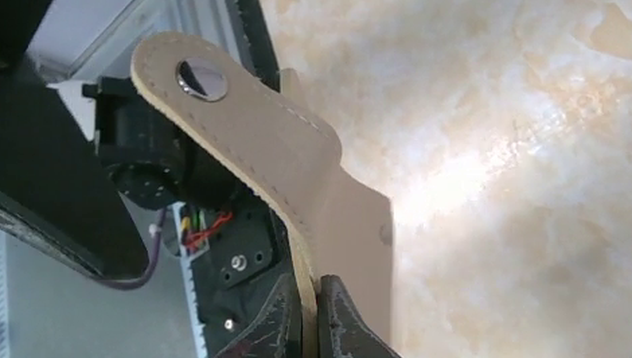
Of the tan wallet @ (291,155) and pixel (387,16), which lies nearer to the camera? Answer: the tan wallet @ (291,155)
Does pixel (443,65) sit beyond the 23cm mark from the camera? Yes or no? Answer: yes
